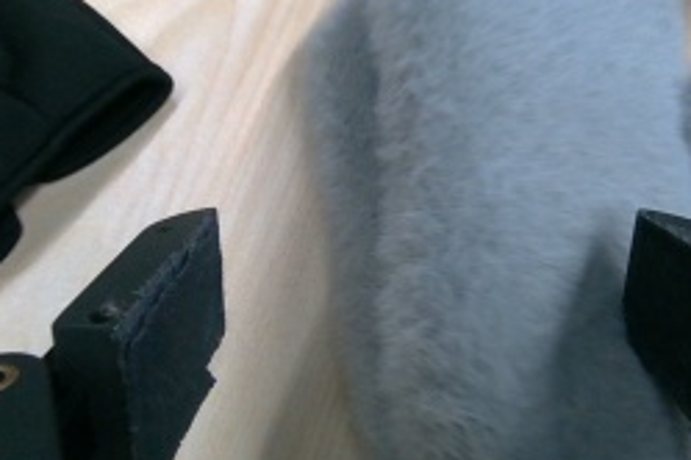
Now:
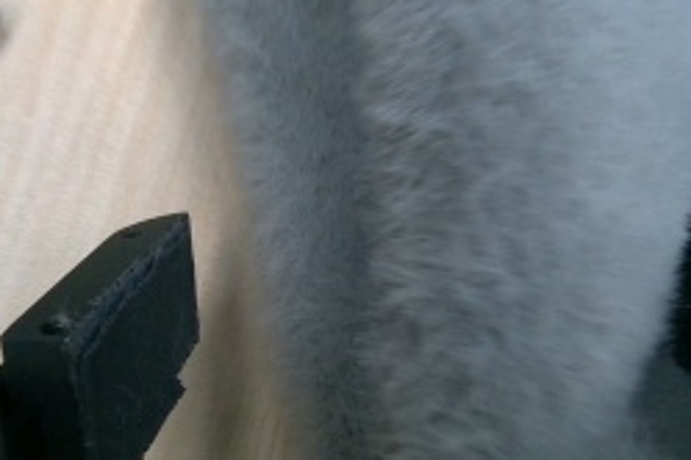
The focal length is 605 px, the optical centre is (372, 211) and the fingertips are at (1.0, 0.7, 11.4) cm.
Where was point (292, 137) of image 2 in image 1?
[359, 180]
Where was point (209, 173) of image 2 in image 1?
[304, 208]
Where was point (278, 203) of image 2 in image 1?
[347, 225]
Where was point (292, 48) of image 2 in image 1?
[364, 124]
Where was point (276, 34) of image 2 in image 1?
[354, 116]
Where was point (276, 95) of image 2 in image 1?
[351, 154]
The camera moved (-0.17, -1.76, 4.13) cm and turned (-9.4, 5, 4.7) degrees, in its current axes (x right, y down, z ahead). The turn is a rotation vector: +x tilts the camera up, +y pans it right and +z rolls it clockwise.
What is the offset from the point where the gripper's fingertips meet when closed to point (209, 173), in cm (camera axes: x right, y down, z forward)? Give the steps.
In image 1: (304, 208)
Lens distortion: small
Without the rotation = (304, 208) rotated by (9.4, -5, -4.7) degrees = (244, 115)
Parallax in y = 115 - 173 = -58 px
Pixels from centre = 115 - 211 = -96 px
Depth = (focal length * move down - pixels from centre * move ahead) / parallax = (605 * (-1.76) - (-96) * 4.13) / (-58) = (-1064.8 - (-396.48)) / (-58) = -668.32 / (-58) = 11.5 cm
Right of the camera = (x - centre x) * depth / focal length = (209 - 372) * 11.5 / 605 = -3.1 cm
Down from the camera = (y - centre y) * depth / focal length = (173 - 211) * 11.5 / 605 = -0.7 cm
Offset = (right, down, depth) - fingertips = (-3.1, -0.7, 11.5) - (1.0, 0.7, 11.4) = (-4.1, -1.4, 0.1) cm
Between the fingers? maybe
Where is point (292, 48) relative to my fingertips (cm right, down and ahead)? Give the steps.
In image 1: (364, 124)
Lens distortion: small
Without the rotation = (364, 124) rotated by (9.4, -5, -4.7) degrees = (298, 22)
Parallax in y = 22 - 48 = -26 px
Pixels from centre = 22 - 211 = -189 px
Depth = (focal length * move down - pixels from centre * move ahead) / parallax = (605 * (-1.76) - (-189) * 4.13) / (-26) = (-1064.8 - (-780.57)) / (-26) = -284.23 / (-26) = 10.9 cm
Right of the camera = (x - centre x) * depth / focal length = (292 - 372) * 10.9 / 605 = -1.4 cm
Down from the camera = (y - centre y) * depth / focal length = (48 - 211) * 10.9 / 605 = -2.9 cm
Offset = (right, down, depth) - fingertips = (-1.4, -2.9, 10.9) - (1.0, 0.7, 11.4) = (-2.4, -3.6, -0.5) cm
Between the fingers? no
